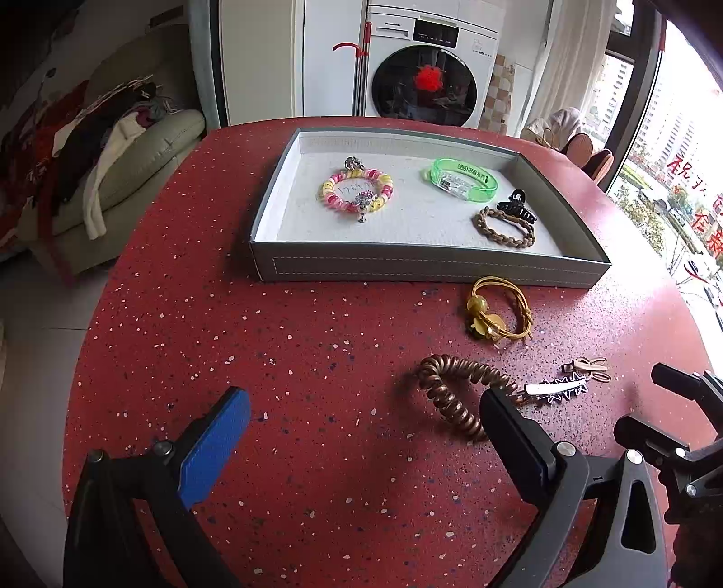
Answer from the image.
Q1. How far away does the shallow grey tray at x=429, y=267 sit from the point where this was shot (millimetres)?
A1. ~172 millimetres

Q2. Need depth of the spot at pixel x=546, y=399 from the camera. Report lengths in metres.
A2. ~0.142 metres

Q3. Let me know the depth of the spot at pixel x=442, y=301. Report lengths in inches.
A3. ~7.1 inches

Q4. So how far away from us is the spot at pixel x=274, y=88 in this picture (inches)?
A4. ~28.2 inches

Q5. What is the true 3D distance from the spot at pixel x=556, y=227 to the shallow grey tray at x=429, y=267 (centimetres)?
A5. ~19.5 centimetres

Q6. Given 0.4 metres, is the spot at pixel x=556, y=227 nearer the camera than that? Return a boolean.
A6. True

